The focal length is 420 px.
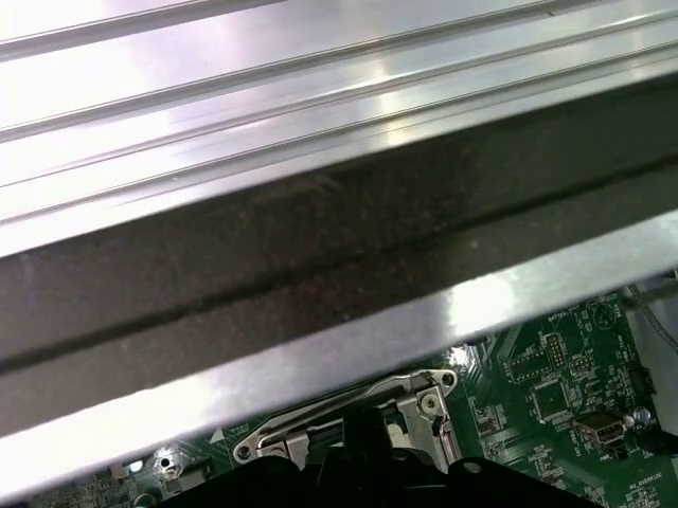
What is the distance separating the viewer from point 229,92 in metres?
0.205

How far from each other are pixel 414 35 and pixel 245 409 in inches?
9.01

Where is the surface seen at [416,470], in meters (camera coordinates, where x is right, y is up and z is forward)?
(0.019, -0.052, 0.103)

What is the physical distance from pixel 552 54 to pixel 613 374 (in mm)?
171

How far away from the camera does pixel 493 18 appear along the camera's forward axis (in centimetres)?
22.5

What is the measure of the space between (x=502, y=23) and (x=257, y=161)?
6.05 inches

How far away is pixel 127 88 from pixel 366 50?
0.391 ft

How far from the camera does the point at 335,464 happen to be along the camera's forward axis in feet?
0.333

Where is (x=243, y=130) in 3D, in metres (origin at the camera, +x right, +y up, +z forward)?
(-0.047, 0.063, 0.205)

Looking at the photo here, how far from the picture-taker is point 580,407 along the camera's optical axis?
0.647ft

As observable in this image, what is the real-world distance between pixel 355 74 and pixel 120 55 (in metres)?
0.115

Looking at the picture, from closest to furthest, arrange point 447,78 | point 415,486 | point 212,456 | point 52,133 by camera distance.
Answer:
1. point 415,486
2. point 212,456
3. point 52,133
4. point 447,78

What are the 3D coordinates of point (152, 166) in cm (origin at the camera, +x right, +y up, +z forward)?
(-8.9, 4.4, 19.8)

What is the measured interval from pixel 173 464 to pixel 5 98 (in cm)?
18.2

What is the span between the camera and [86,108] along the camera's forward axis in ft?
0.643

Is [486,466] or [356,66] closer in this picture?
[486,466]

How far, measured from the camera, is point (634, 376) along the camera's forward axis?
200 mm

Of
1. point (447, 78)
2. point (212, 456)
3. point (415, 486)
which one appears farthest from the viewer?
point (447, 78)

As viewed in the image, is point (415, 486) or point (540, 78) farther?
point (540, 78)

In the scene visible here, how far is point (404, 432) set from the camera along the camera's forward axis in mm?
180

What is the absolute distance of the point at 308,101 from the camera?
0.688 ft

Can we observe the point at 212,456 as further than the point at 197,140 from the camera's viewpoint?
No

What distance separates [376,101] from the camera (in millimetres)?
214
